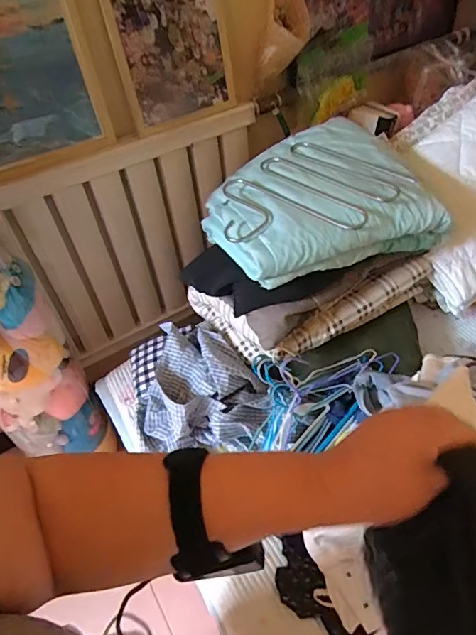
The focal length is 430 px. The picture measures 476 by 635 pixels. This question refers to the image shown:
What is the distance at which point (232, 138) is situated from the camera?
3.967 ft

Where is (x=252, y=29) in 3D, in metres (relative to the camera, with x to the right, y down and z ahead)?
(0.038, -0.745, 1.120)

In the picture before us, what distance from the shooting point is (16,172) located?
1000mm

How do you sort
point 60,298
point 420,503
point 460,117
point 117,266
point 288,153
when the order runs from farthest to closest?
1. point 117,266
2. point 60,298
3. point 460,117
4. point 288,153
5. point 420,503

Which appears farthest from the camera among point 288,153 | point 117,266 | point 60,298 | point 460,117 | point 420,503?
point 117,266

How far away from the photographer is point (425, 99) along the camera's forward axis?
1.44 metres

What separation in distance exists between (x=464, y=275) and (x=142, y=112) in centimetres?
89.5

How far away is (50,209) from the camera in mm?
1064

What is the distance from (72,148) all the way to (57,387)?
1.987 ft

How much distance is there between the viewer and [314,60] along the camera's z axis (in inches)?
48.35

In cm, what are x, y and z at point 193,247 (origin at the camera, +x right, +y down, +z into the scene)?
(-14.8, -23.4, 144.7)

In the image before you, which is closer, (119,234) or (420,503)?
(420,503)

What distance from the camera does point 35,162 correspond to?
103.7 centimetres

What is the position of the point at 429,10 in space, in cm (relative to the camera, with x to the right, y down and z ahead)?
(65.2, -104.6, 147.4)

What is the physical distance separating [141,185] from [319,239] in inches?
24.61

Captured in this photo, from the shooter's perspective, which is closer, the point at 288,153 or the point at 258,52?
the point at 288,153

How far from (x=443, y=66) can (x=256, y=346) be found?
1.12 metres

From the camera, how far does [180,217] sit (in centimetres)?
135.0

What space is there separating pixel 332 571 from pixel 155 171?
1014mm

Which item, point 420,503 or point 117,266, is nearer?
point 420,503

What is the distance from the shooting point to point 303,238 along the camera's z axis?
76.4cm

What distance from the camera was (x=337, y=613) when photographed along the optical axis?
2.414 ft

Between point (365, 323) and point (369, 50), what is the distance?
88.2 centimetres
